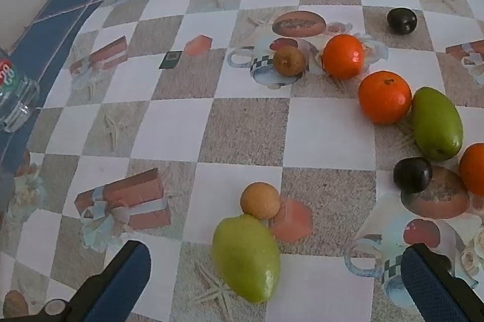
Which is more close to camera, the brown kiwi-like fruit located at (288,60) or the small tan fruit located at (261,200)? small tan fruit
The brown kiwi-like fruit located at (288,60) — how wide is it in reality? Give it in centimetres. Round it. 3
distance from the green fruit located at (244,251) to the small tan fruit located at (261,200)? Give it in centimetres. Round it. 4
